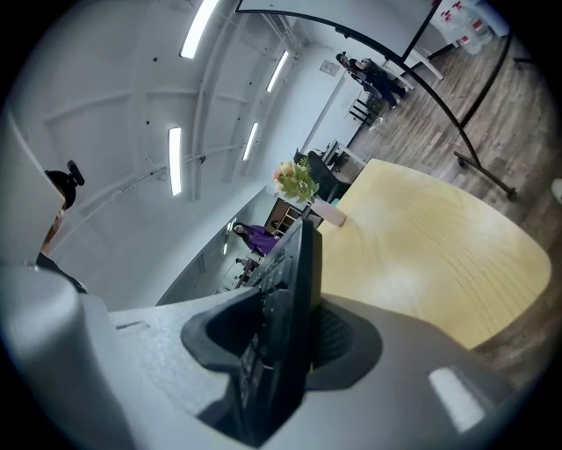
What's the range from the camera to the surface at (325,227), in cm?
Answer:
61.3 centimetres, roughly.
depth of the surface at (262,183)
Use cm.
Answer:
About 592.9 centimetres from the camera.
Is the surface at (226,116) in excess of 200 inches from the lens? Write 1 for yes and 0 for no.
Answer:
0
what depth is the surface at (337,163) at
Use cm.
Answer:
Somewhere near 421.3 centimetres.
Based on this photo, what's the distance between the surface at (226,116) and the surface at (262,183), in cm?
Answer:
I'd say 324.9 centimetres.
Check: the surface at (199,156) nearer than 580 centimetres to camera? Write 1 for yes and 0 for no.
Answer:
1
